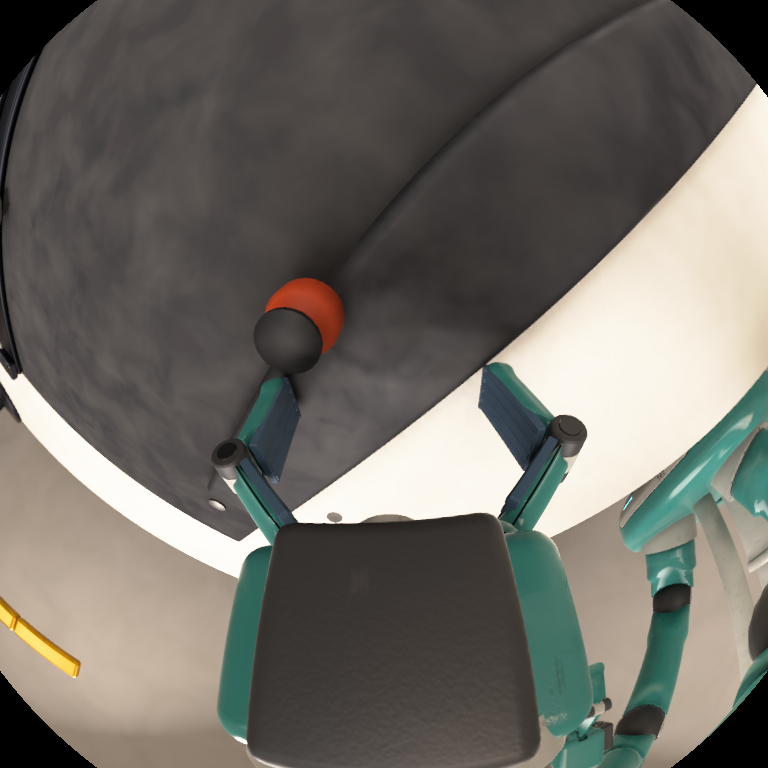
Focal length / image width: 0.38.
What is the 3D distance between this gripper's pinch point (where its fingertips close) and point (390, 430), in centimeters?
3.0

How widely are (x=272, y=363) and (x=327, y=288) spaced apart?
0.118 feet

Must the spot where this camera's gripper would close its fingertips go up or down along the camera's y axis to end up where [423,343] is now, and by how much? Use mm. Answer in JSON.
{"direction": "up", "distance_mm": 19}

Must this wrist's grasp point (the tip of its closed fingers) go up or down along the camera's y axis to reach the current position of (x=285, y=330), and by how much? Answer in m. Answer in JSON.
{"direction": "up", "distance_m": 0.019}

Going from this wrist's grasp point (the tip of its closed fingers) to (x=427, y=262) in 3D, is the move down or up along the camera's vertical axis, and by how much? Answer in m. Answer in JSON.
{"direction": "up", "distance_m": 0.047}

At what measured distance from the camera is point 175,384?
167mm

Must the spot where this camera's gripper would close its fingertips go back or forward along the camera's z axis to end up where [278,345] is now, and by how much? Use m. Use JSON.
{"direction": "back", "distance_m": 0.043}

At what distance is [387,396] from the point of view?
141 millimetres

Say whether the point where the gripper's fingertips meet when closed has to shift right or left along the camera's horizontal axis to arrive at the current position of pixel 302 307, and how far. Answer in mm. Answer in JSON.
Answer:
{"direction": "left", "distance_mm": 33}

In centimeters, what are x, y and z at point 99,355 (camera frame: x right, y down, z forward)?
(-23.8, -2.4, 15.7)

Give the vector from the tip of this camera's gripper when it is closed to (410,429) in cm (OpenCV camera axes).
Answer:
(1.3, 2.7, 4.8)

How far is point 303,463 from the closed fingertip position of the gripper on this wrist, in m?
0.088

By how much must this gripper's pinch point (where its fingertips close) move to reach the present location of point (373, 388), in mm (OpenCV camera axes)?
(-9, 0, 2)

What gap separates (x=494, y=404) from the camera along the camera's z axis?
4.70 inches

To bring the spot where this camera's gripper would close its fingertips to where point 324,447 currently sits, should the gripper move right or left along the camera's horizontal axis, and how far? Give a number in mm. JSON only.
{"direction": "left", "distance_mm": 40}

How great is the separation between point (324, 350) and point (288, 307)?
0.078 ft

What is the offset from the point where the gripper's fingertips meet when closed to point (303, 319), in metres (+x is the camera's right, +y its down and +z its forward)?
(-0.030, -0.023, -0.046)

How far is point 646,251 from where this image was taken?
98 mm

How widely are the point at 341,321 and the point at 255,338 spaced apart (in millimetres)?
34

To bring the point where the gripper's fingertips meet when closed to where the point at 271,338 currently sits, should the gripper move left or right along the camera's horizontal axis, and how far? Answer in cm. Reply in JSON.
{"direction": "left", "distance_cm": 4.2}
